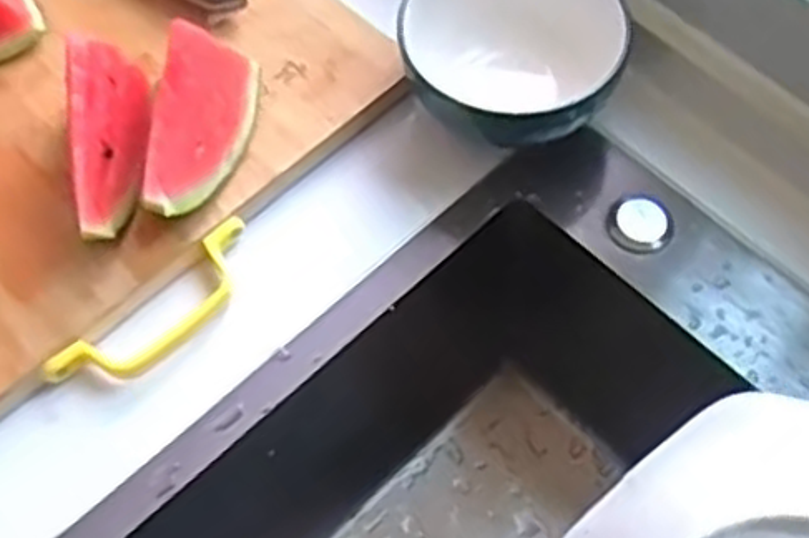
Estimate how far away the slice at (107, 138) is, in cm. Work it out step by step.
Endpoints: (107, 43), (107, 240)
Real span: about 9.9 cm
Span in pixels = 240 - 43 = 197 px
Focal length: about 1020 px
Depth = focal length * real span / span in pixels = 1020 * 9.9 / 197 = 51.3 cm
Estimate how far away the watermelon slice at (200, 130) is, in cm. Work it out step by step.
Endpoints: (210, 34), (166, 218)
Real span: about 9.8 cm
Span in pixels = sqrt((210 - 166)^2 + (218 - 34)^2) = 189 px
Depth = focal length * real span / span in pixels = 1020 * 9.8 / 189 = 52.9 cm
